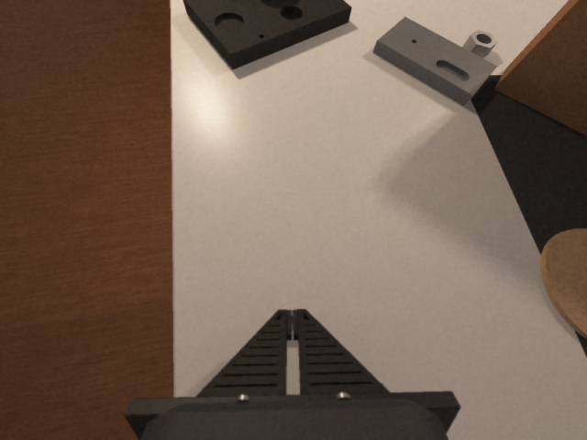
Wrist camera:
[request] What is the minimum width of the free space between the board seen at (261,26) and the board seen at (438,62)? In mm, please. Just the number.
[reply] 50
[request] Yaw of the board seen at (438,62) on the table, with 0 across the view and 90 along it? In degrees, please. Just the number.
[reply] 41
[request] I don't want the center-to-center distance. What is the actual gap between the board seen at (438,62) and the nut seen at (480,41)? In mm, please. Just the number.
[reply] 15
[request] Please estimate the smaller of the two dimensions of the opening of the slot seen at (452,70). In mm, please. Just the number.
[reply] 16
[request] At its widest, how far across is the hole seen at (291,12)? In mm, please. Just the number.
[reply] 25
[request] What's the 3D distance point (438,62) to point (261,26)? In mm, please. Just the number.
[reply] 186
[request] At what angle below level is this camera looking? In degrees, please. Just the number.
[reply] 69
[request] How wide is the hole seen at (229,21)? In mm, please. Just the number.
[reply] 30
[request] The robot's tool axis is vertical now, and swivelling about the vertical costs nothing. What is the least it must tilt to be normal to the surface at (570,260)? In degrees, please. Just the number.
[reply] 0
